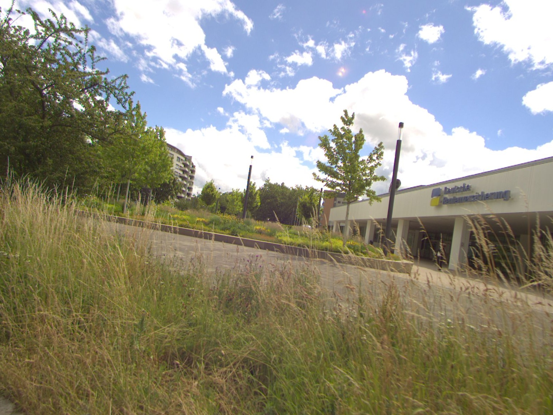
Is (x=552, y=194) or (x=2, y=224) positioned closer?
(x=2, y=224)

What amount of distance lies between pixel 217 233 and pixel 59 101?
8.03 meters

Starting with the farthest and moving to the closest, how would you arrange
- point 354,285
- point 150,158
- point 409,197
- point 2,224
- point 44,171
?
point 409,197 → point 150,158 → point 44,171 → point 354,285 → point 2,224

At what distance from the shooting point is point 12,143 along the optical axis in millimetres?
9511

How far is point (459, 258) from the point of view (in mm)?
23839

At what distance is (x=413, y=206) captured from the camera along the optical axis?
2967cm

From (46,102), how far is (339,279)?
35.1 feet

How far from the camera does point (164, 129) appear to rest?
88.9ft

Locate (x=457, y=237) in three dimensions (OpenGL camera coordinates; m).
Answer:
(12.55, -1.99, -24.16)

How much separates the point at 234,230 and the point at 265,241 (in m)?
1.88

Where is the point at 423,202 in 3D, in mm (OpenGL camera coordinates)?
(11809, 358, -27818)

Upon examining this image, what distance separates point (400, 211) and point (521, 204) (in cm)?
1471

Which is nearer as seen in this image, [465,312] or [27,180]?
[465,312]

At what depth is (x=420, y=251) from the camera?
48855mm

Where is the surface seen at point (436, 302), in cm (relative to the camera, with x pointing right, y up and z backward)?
(362, -208, -783)

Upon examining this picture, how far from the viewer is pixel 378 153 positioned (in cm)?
1463

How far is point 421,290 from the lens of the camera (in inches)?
366

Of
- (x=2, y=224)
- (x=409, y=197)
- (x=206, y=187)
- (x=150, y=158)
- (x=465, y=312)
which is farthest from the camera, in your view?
(x=206, y=187)

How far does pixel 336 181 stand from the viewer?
1548 cm

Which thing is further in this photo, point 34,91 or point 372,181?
point 372,181

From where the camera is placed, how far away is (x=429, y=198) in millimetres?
26990

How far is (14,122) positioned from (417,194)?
90.6ft

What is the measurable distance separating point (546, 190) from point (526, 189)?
3.99 feet
